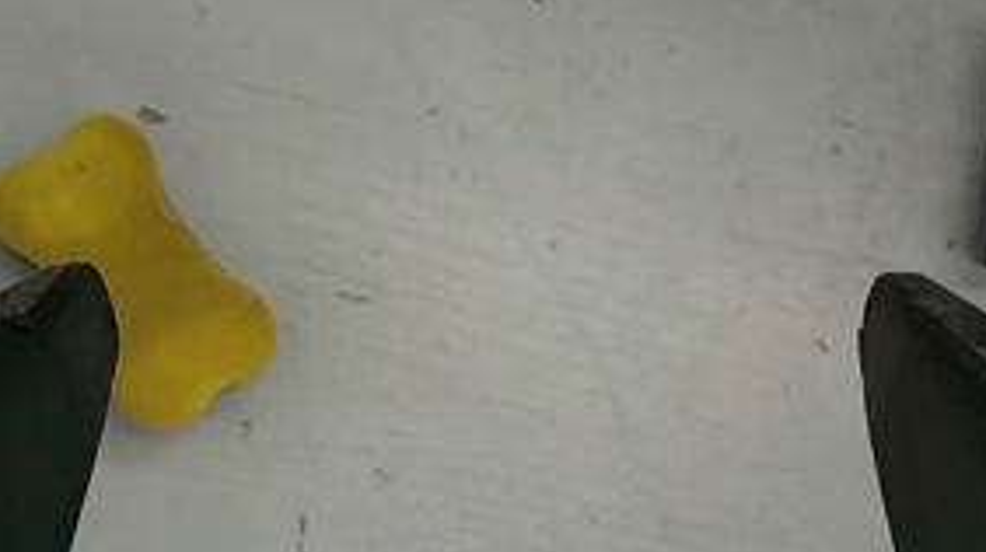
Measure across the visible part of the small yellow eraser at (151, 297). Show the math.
Real span ≈ 6.8 cm
Endpoints: (49, 152), (218, 392)
Apparent span = √((218 - 49)² + (392 - 152)²) = 294 px
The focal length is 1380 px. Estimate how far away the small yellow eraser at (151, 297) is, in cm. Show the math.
Depth = focal length · real span / apparent span = 1380 · 6.8 / 294 = 31.9 cm
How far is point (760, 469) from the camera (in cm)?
36.3
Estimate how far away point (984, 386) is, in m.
0.108
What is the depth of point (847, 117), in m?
0.391
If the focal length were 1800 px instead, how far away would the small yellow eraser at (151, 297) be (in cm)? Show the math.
Depth = focal length · real span / apparent span = 1800 · 6.8 / 294 = 41.6 cm
